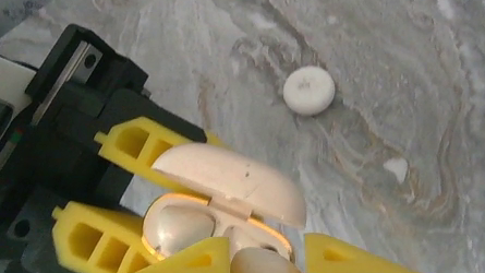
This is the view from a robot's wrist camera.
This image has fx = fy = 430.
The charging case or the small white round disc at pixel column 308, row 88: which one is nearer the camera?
The charging case.
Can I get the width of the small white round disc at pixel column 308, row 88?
4.8 centimeters.
